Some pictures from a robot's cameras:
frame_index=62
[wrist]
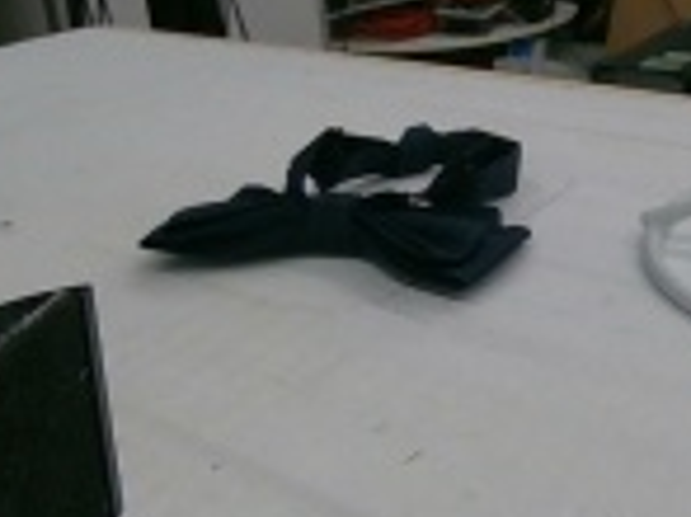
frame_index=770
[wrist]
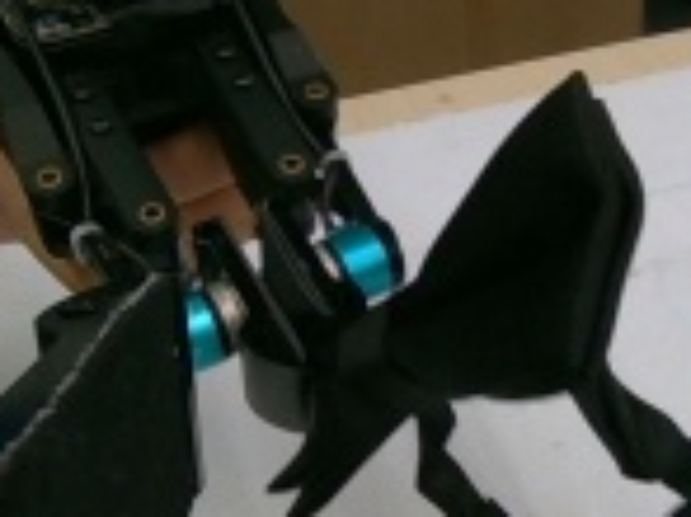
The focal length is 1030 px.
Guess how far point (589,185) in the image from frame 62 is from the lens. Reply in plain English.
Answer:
The camera is 369 mm from point (589,185) in the image from frame 62.
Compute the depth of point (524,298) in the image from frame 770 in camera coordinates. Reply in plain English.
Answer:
I'd say 131 mm.
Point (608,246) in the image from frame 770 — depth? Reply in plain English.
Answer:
Roughly 122 mm.
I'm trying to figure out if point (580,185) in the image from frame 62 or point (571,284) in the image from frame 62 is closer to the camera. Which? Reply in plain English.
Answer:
Pretty sure it's point (571,284) in the image from frame 62.
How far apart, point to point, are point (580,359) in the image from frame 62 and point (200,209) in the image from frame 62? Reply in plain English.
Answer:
Somewhere around 139 mm.
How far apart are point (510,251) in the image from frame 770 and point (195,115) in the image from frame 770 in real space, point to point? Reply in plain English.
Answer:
Straight line: 122 mm.
